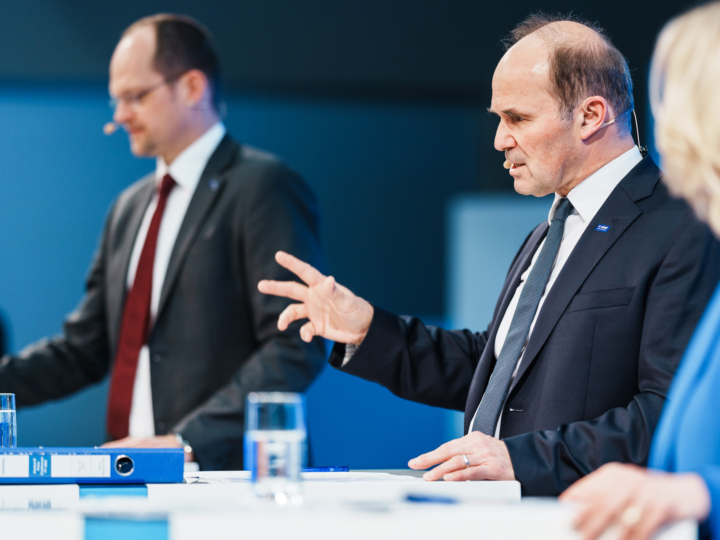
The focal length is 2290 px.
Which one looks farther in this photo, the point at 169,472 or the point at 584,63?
the point at 584,63

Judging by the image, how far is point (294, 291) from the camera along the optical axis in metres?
4.69

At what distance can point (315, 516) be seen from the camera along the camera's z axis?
2504 millimetres

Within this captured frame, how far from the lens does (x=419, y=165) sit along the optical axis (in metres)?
12.4

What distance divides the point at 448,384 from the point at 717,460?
2.47 metres

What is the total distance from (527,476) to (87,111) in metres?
8.31

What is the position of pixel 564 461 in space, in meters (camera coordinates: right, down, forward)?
(0.36, 0.34, 4.02)

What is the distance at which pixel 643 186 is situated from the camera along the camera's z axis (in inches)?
183

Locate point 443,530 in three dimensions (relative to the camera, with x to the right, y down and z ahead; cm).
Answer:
(9, 28, 248)

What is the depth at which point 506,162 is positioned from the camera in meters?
4.98

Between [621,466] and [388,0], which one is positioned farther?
[388,0]

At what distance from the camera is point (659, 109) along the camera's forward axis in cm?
288

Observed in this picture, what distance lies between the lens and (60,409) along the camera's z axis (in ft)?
39.4

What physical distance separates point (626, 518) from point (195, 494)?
118cm

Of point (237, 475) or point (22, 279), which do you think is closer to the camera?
point (237, 475)

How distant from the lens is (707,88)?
2.68m

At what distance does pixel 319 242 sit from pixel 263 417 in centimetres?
374

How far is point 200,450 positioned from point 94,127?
6.55 meters

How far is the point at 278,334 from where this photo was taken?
6.09 meters

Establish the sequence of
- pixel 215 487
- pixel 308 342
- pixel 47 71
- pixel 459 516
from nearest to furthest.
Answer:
1. pixel 459 516
2. pixel 215 487
3. pixel 308 342
4. pixel 47 71

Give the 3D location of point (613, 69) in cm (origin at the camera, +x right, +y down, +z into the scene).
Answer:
(55, -43, 492)

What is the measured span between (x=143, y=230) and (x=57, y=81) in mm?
5357

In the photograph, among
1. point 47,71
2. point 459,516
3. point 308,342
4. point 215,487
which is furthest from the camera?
point 47,71
